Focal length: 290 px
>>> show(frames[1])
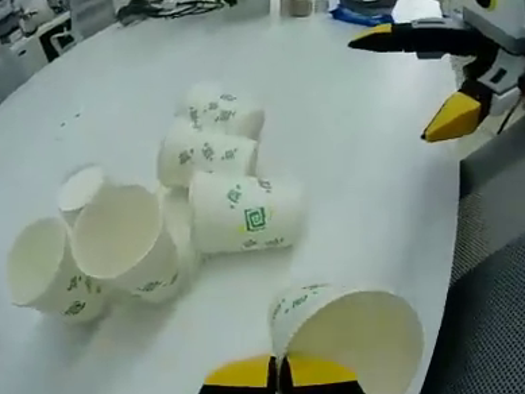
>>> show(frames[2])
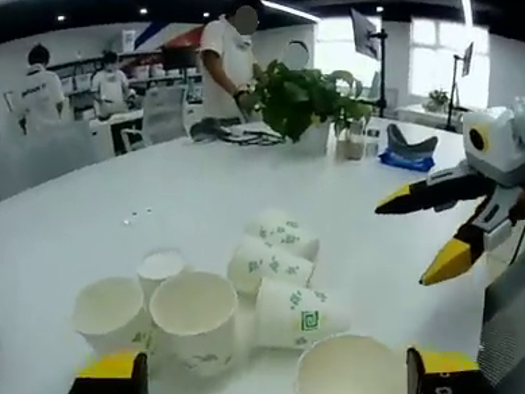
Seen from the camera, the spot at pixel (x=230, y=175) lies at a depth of 74.1 cm.
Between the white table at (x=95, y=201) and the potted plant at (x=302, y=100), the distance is 61.6 cm.
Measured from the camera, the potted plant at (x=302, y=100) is 77.9 cm away.
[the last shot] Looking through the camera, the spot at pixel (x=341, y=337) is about 17.3 cm away.
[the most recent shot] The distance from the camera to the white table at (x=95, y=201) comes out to 61.7 cm.
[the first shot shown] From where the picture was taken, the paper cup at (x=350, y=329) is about 10.3 cm away.
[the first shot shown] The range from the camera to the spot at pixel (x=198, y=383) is 18.0 cm.
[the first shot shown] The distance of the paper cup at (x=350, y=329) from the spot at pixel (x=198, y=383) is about 14.4 cm.
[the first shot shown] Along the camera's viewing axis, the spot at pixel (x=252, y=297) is 22.2 cm out.
